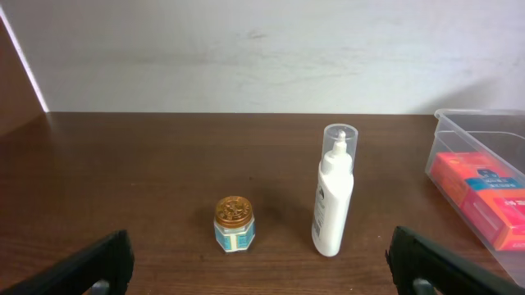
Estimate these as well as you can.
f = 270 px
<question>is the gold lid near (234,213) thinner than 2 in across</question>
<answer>yep</answer>
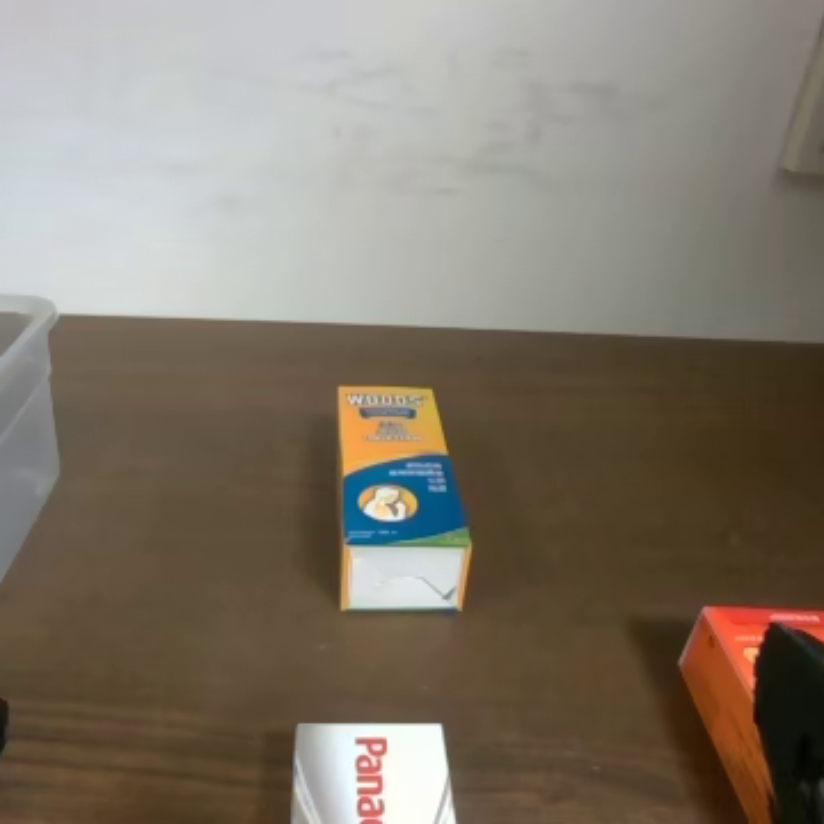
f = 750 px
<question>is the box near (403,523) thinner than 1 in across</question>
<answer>nope</answer>
